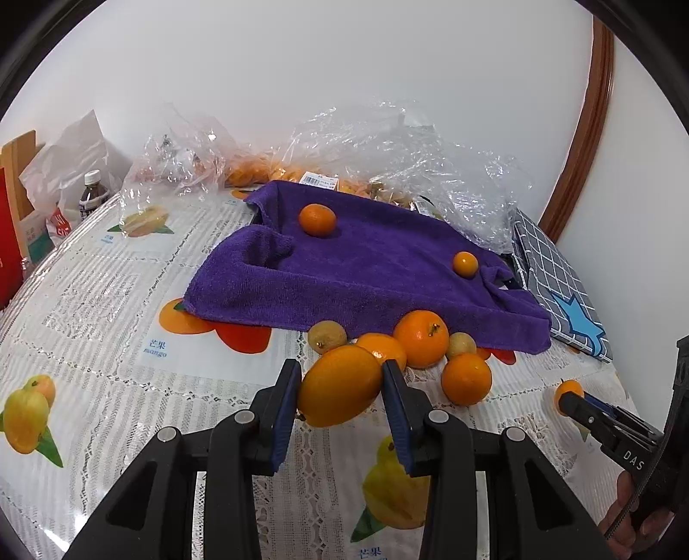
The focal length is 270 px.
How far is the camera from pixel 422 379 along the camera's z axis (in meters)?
0.185

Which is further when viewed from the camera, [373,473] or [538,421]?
[538,421]

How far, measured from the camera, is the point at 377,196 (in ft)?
1.351

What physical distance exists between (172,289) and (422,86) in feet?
1.769

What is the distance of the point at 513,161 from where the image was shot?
0.963ft

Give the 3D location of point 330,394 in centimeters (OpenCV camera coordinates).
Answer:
(-0.4, 3.9, 10.4)

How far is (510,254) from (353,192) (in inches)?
11.65

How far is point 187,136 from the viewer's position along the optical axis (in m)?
0.238

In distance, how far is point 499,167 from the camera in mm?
299

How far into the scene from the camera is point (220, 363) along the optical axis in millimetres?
150

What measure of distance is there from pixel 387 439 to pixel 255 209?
299 mm

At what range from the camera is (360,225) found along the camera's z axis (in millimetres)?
349

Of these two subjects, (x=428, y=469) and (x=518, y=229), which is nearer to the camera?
(x=428, y=469)

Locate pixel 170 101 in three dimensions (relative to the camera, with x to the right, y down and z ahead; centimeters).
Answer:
(-33.2, -38.6, 32.7)

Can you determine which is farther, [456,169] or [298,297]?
[456,169]

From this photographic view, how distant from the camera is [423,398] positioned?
0.292ft

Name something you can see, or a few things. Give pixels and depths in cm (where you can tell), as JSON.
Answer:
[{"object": "clear plastic bags", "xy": [388, 160]}, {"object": "purple towel", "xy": [379, 267], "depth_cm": 27.7}, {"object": "oval orange fruit", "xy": [339, 391], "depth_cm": 10.4}, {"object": "tablecloth", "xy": [107, 302]}]

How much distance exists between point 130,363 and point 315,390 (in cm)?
12.4
